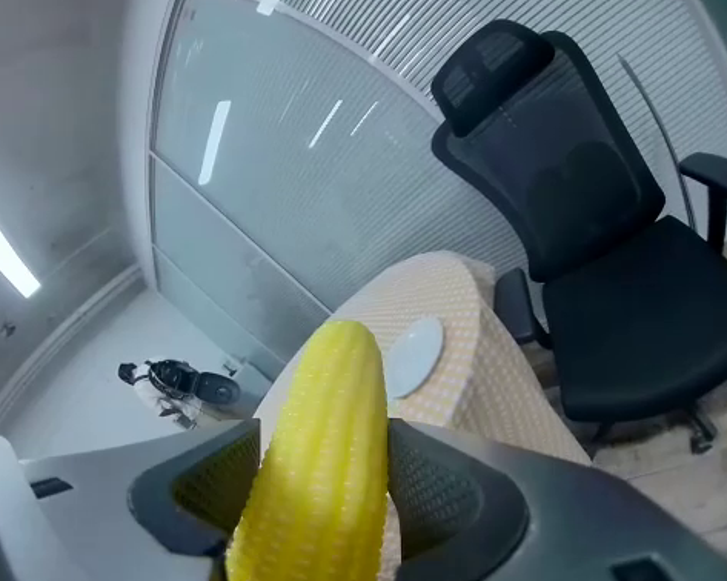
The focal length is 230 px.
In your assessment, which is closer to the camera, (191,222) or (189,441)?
(189,441)

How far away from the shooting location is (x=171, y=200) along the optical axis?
1.289m

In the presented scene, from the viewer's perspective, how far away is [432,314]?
48.4 cm

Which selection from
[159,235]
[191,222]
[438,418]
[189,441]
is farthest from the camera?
[159,235]

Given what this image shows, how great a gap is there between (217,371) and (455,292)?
3074 millimetres

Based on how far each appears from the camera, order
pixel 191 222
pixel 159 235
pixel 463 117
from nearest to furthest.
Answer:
pixel 463 117 → pixel 191 222 → pixel 159 235

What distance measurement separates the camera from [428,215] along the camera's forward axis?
0.904 meters

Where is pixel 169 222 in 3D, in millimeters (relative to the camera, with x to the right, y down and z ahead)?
(-1504, -585, 1441)

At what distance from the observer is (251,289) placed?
5.215 ft

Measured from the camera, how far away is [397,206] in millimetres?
922

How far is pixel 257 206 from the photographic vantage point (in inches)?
44.25

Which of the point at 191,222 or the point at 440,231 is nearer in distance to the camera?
the point at 440,231

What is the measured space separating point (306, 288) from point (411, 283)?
2.769ft

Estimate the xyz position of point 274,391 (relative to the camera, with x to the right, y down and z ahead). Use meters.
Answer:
(-0.392, 0.455, 0.937)

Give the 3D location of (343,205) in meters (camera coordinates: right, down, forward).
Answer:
(-0.079, -0.371, 0.988)

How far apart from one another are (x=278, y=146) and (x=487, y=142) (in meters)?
0.801

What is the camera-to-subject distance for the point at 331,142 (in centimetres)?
83.3

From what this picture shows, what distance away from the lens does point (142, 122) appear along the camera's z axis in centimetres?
91.7

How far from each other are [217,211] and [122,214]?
1.614 meters

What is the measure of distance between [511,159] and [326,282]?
1005 millimetres

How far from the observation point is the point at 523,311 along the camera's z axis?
17.83 inches

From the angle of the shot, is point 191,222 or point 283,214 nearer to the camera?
point 283,214

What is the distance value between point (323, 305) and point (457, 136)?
3.629 ft
